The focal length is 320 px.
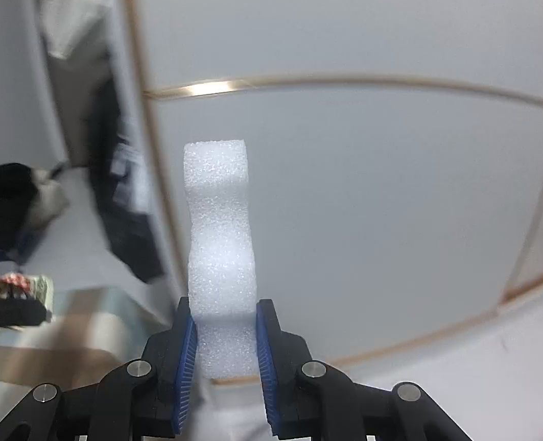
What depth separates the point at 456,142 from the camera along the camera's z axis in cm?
42.0

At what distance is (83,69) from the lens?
421mm

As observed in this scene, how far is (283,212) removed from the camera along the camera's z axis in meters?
0.414

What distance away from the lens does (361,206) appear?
43.9cm

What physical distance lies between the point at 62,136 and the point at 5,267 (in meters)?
1.631

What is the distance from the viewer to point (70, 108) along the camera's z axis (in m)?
2.041

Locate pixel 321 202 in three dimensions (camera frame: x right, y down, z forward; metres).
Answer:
(0.068, -0.024, 0.421)

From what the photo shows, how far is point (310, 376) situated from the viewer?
0.073 meters

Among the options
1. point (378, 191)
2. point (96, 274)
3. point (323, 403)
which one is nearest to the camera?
point (323, 403)

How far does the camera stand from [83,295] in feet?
1.291

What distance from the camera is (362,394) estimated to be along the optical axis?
7.0 centimetres

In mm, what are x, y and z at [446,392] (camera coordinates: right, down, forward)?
(457, 420, 616)

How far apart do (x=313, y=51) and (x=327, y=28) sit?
33 millimetres

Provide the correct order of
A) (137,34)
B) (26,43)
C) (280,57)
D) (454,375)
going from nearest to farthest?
(137,34) < (280,57) < (454,375) < (26,43)

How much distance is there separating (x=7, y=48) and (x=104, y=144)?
2.120m

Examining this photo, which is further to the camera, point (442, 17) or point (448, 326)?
point (448, 326)

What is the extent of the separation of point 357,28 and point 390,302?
1.587 ft

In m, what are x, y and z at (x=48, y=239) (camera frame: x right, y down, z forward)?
(-1.081, 0.092, 1.258)

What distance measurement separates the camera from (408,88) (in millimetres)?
360

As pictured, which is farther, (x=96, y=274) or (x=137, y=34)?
(x=96, y=274)

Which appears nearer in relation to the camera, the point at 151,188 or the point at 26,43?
the point at 151,188

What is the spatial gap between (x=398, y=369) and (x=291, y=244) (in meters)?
0.523

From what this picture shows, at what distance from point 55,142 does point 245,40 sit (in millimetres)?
2559
